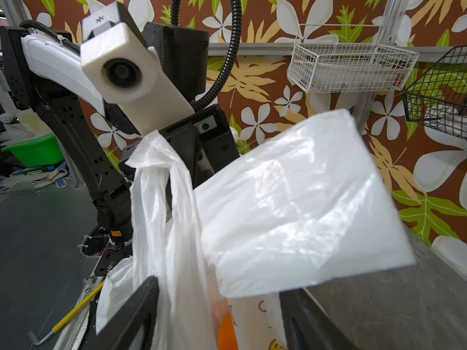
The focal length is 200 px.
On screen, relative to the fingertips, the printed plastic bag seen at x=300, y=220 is higher.
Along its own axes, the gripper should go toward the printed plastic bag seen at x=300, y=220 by 1.1 inches to the right and 1.7 inches up.
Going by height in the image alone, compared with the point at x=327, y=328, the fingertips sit higher.
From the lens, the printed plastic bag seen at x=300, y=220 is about 2.7 inches away.
